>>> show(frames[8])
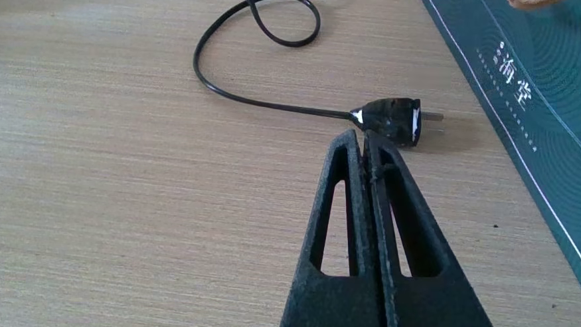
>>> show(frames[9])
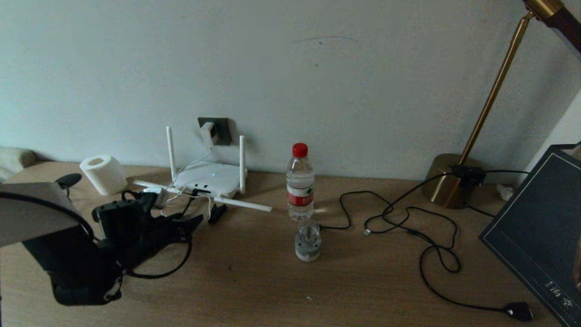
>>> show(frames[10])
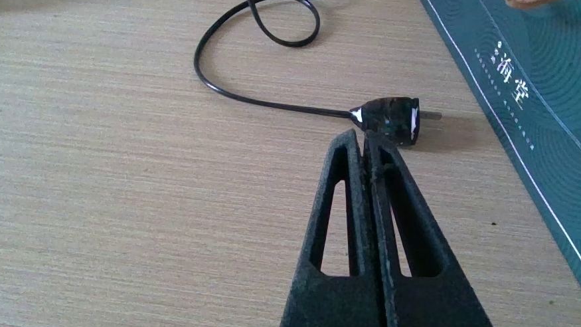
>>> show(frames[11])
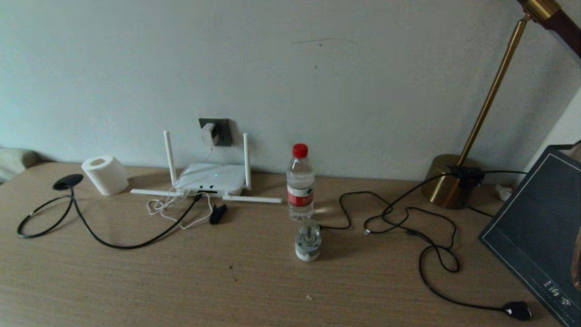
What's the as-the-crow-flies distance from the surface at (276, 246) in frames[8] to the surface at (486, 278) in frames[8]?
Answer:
~4.6 in
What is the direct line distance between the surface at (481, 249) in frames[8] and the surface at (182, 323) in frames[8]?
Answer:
My estimate is 6.5 in.
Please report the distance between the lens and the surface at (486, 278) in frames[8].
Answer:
Its depth is about 8.9 in.
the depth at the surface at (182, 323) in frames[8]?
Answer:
Its depth is about 8.6 in.
